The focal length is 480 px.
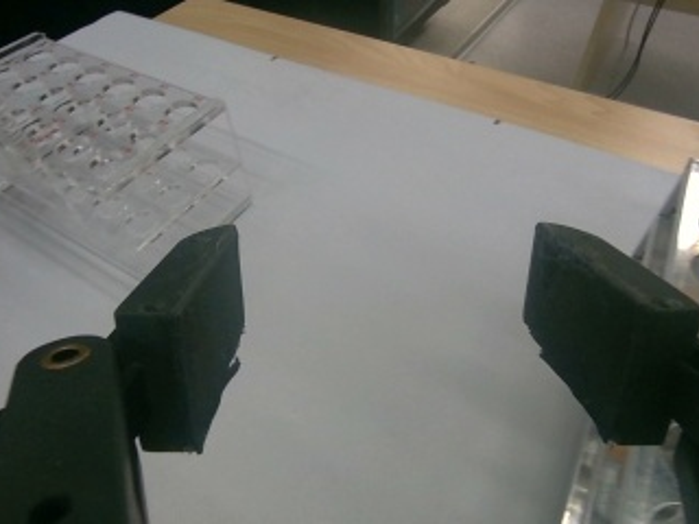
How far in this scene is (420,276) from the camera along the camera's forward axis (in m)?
0.257

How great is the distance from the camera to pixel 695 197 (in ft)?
0.612

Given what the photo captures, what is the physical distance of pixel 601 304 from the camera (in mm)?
80

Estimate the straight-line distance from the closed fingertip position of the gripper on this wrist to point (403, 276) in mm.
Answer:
147

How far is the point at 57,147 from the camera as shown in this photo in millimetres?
229

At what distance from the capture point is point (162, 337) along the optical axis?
0.070 meters

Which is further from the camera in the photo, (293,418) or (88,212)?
(88,212)

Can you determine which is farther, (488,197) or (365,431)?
(488,197)

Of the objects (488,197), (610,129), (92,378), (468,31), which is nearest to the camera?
(92,378)

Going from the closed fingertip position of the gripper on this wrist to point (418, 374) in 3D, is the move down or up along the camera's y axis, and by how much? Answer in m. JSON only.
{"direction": "down", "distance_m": 0.046}

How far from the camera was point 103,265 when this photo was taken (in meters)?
0.270

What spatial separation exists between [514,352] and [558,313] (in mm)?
143

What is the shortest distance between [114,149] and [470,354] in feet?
0.638

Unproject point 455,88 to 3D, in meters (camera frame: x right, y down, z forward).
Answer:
(0.091, -0.149, 0.406)

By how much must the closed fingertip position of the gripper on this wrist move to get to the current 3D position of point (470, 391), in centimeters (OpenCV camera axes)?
(4.6, 5.2, 10.2)

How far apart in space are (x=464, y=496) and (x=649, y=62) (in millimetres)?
1965

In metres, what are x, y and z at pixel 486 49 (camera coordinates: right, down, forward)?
(0.515, -0.804, 1.783)

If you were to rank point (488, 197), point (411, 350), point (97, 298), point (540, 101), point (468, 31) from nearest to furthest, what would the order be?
point (411, 350) < point (97, 298) < point (488, 197) < point (540, 101) < point (468, 31)

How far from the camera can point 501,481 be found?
7.50 inches

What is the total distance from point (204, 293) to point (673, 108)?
1827mm

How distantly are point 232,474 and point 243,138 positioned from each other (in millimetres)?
229

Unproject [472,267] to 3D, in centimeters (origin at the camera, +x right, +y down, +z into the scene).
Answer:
(6.7, 0.3, 25.9)

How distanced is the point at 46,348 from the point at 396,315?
0.186 meters

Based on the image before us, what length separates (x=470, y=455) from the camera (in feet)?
0.648

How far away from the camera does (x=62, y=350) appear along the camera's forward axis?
0.069 m

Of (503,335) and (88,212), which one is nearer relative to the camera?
(503,335)

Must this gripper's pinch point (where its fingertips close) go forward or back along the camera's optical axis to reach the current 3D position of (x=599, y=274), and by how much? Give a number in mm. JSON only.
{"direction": "back", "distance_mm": 32}
